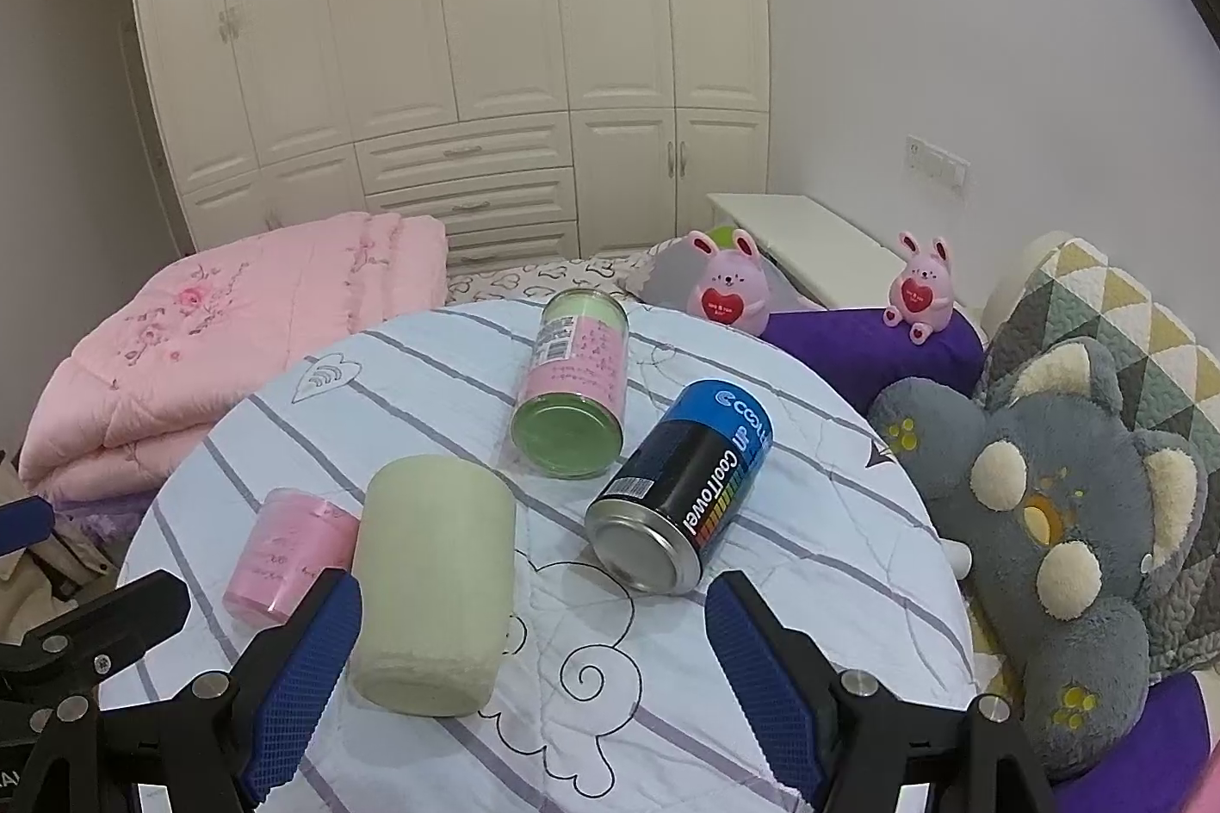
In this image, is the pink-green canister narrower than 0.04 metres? no
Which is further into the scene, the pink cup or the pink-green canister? the pink-green canister
